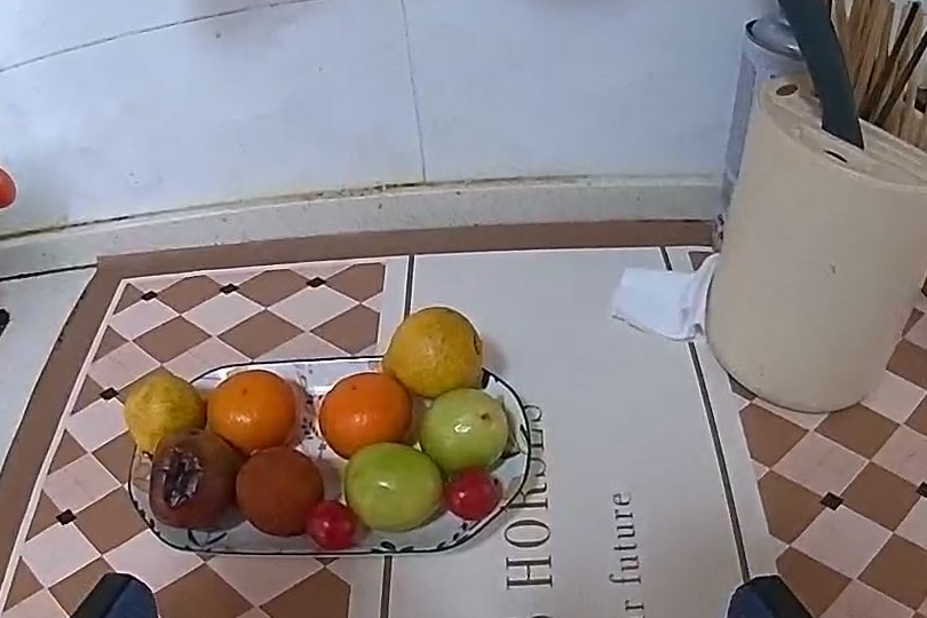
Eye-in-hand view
<question>When the patterned oval plate at <314, 374> is moved to the cream utensil holder at <834, 230>, does it go right or left in the photo?
[A] left
[B] right</question>
<answer>B</answer>
<question>Is the brown fruit at <282, 483> too wide for gripper fingers that max out at 7 cm?
[A] No
[B] Yes</question>
<answer>A</answer>
<question>Getting the brown fruit at <282, 483> to the cream utensil holder at <834, 230> means moving it which way on screen, right or left?
[A] right
[B] left</question>
<answer>A</answer>
<question>Which direction in the image, down or up, should the brown fruit at <282, 483> be moved toward the cream utensil holder at <834, 230>?
[A] down
[B] up</question>
<answer>B</answer>
<question>If the robot picked up the patterned oval plate at <314, 374>, which way would it have to carry it in the image to reach the brown fruit at <282, 483>, down or up?
[A] down
[B] up</question>
<answer>A</answer>
